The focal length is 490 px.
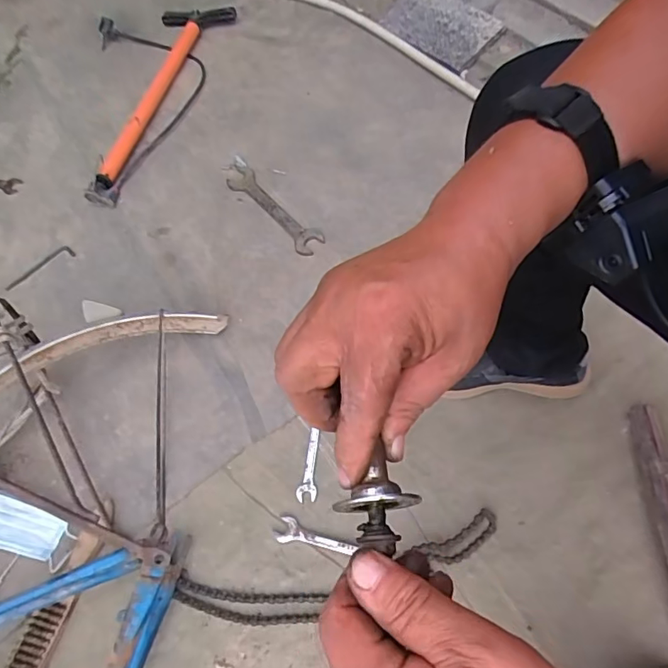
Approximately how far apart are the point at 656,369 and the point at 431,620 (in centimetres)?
70.8

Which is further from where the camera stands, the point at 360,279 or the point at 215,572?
the point at 215,572

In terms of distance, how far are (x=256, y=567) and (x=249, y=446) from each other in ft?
0.549

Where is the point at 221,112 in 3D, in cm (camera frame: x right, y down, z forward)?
(-26.4, -51.9, 115.1)

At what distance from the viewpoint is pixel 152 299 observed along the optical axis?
0.909 metres

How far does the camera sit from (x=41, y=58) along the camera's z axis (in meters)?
1.283

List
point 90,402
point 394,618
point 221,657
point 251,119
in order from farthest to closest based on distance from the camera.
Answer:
point 251,119, point 90,402, point 221,657, point 394,618

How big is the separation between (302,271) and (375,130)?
436 mm

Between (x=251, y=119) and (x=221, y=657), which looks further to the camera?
(x=251, y=119)

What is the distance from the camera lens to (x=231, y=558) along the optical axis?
0.671m

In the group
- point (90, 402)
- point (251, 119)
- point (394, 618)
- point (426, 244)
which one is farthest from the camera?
point (251, 119)

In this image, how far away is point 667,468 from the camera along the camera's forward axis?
0.642 meters

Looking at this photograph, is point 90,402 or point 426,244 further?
point 90,402

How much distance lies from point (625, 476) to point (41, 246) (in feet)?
3.689

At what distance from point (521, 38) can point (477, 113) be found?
2.754 ft

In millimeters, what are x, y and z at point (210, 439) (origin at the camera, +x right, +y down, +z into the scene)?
(-192, 163, 760)

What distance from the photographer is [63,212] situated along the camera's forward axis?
104.3 centimetres

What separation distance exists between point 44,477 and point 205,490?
0.801 feet

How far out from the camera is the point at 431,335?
0.220 m

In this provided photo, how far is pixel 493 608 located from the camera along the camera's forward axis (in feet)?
2.012

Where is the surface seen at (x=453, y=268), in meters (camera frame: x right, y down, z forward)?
(0.055, -0.030, 0.225)

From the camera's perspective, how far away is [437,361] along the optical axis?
235 millimetres

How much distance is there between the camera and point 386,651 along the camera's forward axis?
0.190 meters
